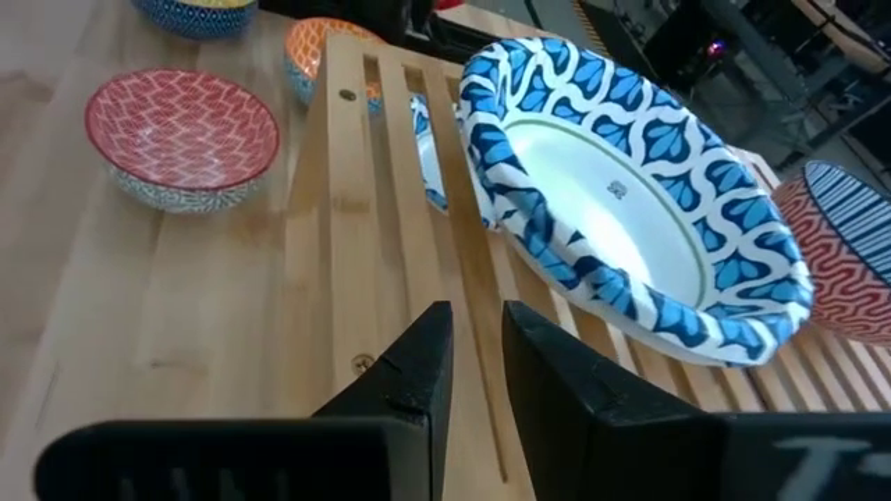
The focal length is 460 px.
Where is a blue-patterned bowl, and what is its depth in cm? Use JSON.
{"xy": [638, 215], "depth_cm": 25.9}
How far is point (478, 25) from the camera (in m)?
0.71
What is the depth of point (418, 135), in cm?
25.9
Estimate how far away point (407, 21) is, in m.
0.55
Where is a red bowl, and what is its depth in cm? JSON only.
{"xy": [181, 127], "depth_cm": 36.6}
